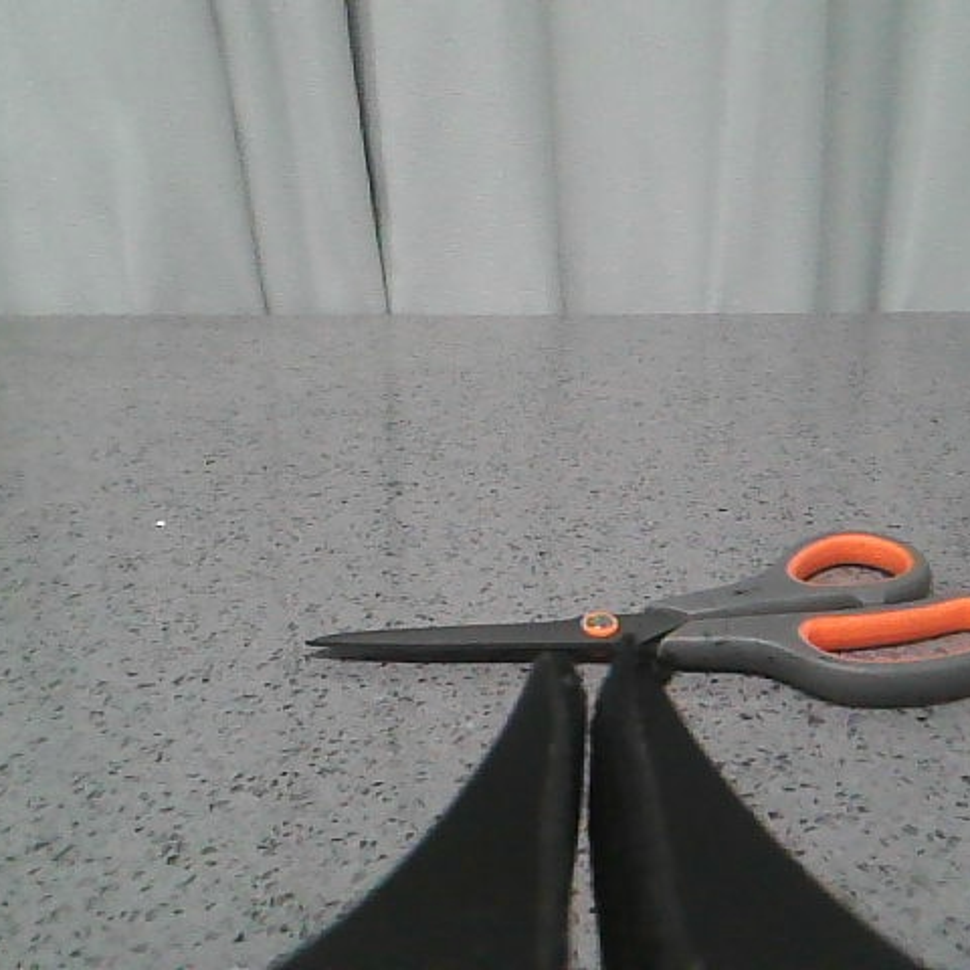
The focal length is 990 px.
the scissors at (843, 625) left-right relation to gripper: right
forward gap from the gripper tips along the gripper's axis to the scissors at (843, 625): 14.8 cm
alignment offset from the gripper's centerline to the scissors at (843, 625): 7.4 cm right; 7.5 cm down
